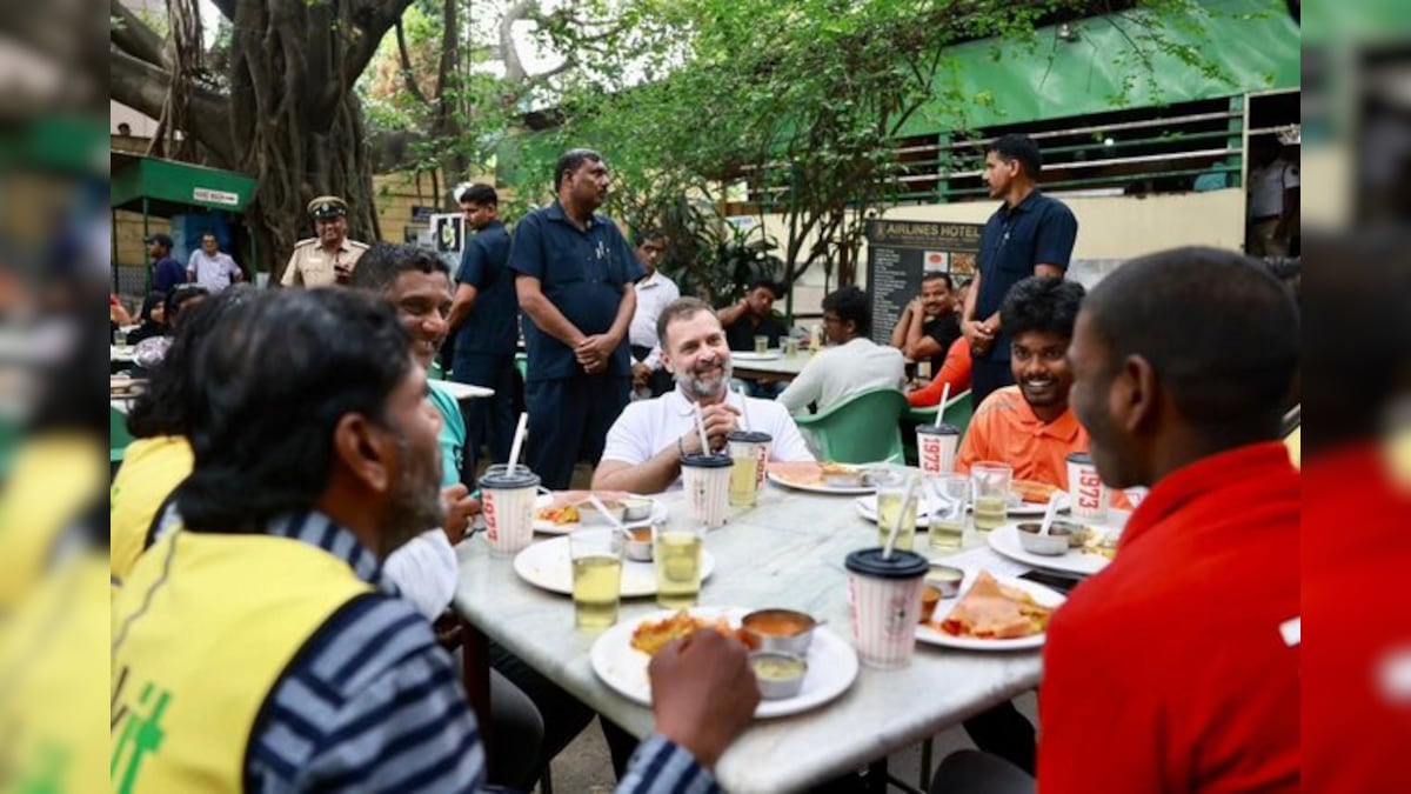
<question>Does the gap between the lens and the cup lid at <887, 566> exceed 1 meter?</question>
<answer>yes</answer>
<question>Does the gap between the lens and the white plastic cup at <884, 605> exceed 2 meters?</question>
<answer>no</answer>
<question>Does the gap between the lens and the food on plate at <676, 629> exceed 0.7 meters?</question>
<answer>yes</answer>
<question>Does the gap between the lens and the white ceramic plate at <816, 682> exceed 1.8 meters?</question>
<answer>no</answer>
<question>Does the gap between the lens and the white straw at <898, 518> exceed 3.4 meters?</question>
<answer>no</answer>
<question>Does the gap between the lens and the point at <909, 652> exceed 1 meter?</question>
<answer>yes</answer>
